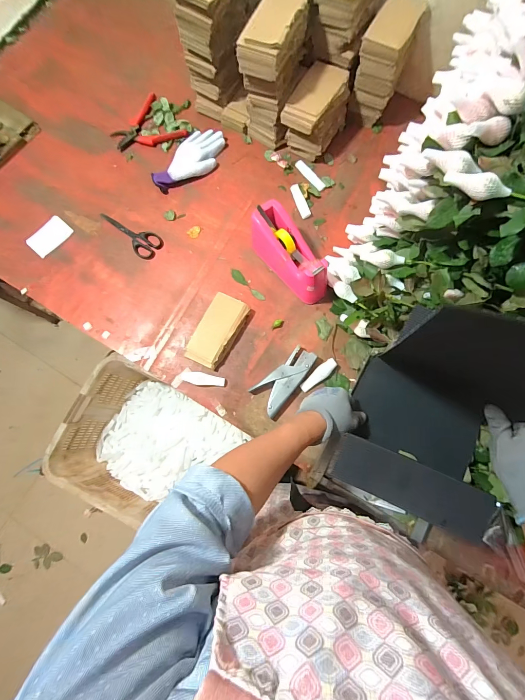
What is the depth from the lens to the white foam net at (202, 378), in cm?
64.5
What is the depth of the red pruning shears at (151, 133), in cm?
80.0
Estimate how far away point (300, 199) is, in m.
0.74
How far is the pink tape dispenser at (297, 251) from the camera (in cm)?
65.8
